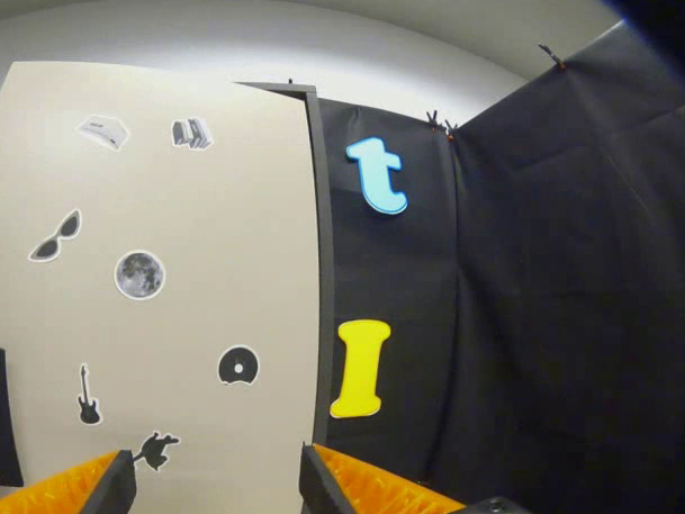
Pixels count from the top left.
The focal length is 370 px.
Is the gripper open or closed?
The gripper is open, with a wide gap between its two orange fingers.
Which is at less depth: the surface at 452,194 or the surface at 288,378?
surface at 288,378
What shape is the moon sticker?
Round, like a circle
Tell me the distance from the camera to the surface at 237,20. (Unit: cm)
106.5
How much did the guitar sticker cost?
Can't tell from the photo
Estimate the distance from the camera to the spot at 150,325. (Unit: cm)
27.8
